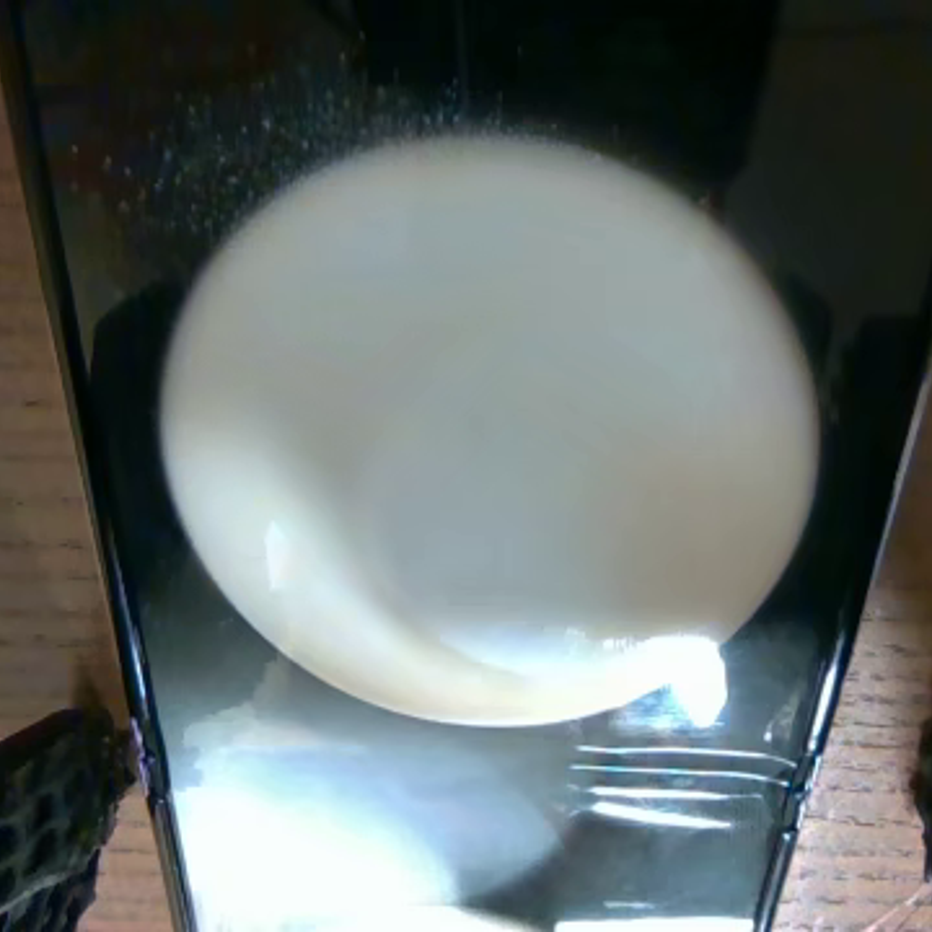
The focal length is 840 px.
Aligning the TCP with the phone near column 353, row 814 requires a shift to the left.
